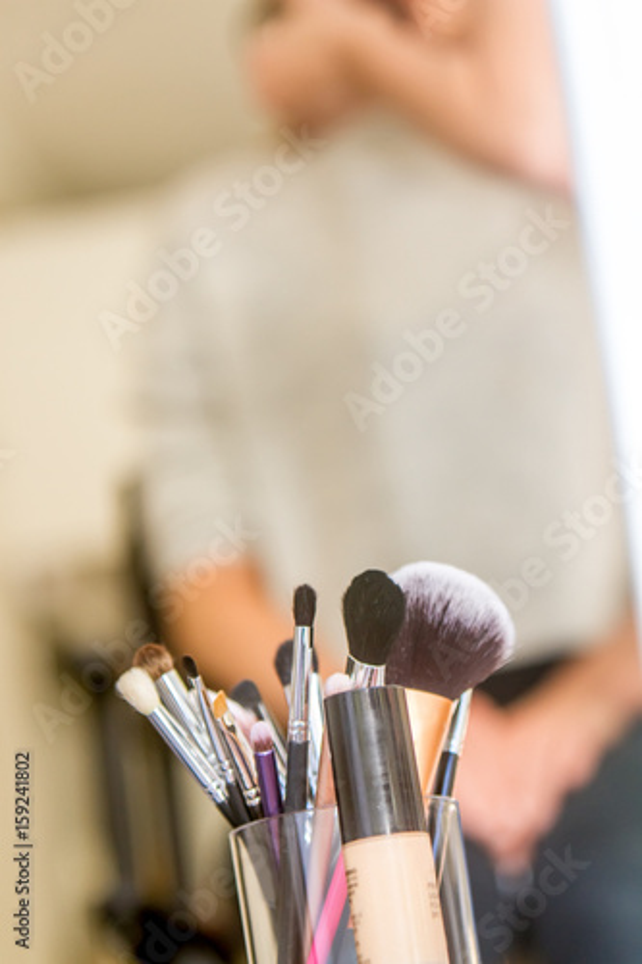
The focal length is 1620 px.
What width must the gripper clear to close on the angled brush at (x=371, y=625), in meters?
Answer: 0.018
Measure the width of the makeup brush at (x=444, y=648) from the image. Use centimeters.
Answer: 3.8
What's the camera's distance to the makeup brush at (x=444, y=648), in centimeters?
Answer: 54.2
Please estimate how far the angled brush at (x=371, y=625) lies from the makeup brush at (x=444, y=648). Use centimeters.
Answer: 3.9
